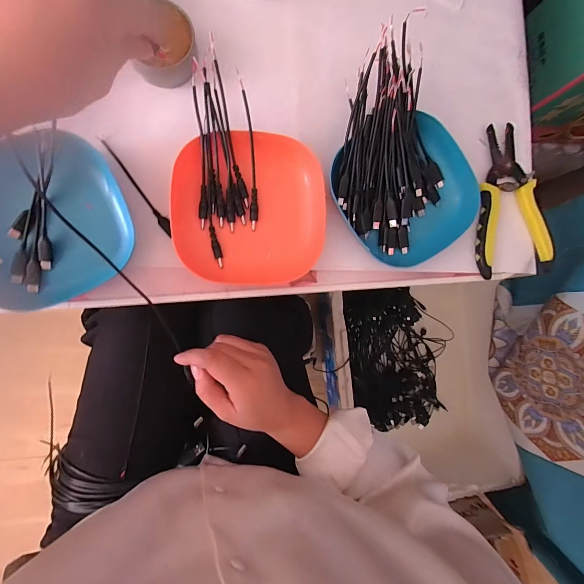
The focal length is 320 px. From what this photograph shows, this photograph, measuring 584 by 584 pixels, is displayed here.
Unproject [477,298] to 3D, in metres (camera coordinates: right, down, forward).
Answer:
(0.477, 0.017, 0.828)

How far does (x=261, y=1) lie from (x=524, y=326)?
760 millimetres

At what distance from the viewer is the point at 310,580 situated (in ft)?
0.69

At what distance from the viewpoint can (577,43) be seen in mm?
474

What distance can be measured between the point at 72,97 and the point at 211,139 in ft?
0.38

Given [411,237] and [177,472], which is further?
[411,237]

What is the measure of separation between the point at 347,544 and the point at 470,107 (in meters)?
0.45

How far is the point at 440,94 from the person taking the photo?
361 mm

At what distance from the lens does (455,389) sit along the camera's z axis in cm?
85.3

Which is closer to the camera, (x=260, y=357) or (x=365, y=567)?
(x=365, y=567)

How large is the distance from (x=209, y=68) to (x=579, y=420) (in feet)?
2.50

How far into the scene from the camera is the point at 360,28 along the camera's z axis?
13.47 inches

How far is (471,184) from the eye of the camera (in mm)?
326

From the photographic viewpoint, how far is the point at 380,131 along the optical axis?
311 millimetres

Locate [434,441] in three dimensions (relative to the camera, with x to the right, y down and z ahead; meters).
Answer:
(0.374, 0.392, 0.842)

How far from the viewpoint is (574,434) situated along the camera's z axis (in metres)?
0.57

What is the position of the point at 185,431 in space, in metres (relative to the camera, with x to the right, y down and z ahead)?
(-0.133, 0.174, 0.401)

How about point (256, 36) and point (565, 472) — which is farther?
point (565, 472)

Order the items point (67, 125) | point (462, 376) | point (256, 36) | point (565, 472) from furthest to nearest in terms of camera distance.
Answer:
1. point (462, 376)
2. point (565, 472)
3. point (256, 36)
4. point (67, 125)

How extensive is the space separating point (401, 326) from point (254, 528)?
0.66m

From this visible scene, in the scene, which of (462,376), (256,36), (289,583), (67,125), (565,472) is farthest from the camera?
(462,376)

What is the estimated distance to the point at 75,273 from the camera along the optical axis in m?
0.29

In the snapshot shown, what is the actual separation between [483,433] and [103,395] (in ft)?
2.76
